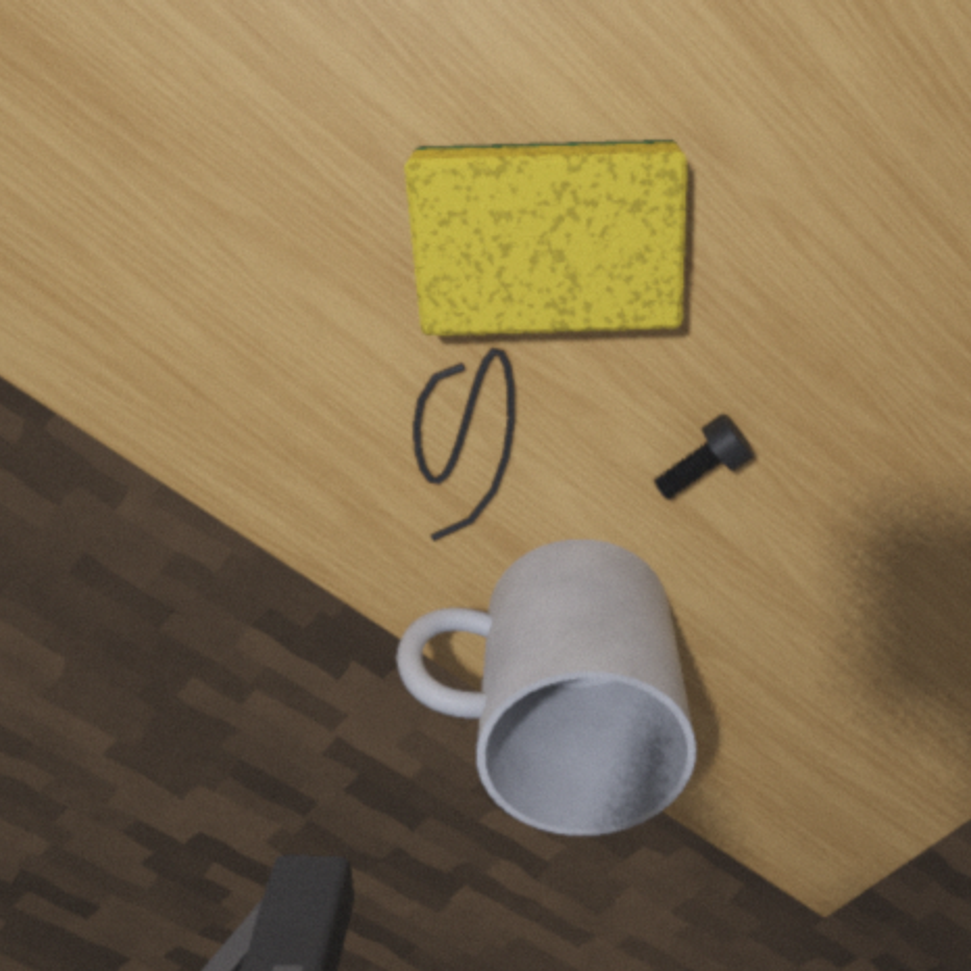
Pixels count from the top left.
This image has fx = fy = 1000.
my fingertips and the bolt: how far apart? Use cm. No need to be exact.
31 cm.
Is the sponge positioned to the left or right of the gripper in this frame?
Left.
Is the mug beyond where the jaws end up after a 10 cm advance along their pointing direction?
Yes.
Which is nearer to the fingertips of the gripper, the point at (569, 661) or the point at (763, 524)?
The point at (569, 661).
